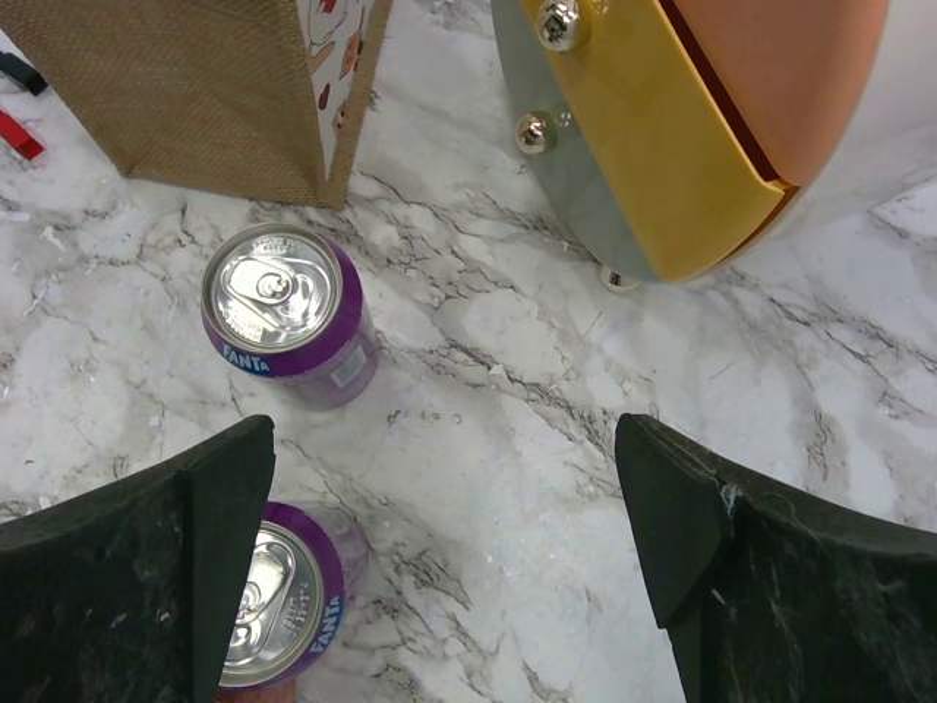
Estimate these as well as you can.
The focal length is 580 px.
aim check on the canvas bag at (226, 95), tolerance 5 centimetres no
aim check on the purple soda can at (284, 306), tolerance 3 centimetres no
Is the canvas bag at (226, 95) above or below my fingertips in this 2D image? In the 2D image, the canvas bag at (226, 95) is above the fingertips.
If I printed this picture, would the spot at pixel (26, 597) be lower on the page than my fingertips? Yes.
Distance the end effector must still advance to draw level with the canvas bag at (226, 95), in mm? I'd say 185 millimetres.
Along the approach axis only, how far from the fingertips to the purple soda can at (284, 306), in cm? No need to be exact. Close to 8 centimetres.
